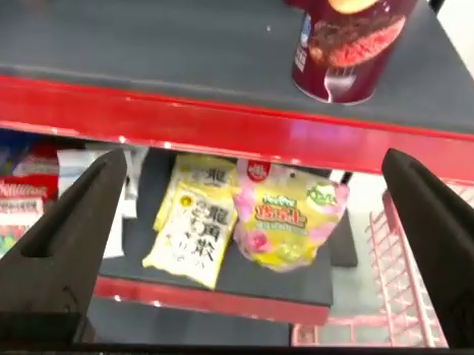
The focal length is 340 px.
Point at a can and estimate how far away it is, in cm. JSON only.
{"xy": [355, 17], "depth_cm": 19.9}
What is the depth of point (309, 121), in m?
0.24
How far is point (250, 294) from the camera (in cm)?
57.4
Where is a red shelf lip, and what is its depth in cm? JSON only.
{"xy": [113, 115], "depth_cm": 25.2}
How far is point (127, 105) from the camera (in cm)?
24.7
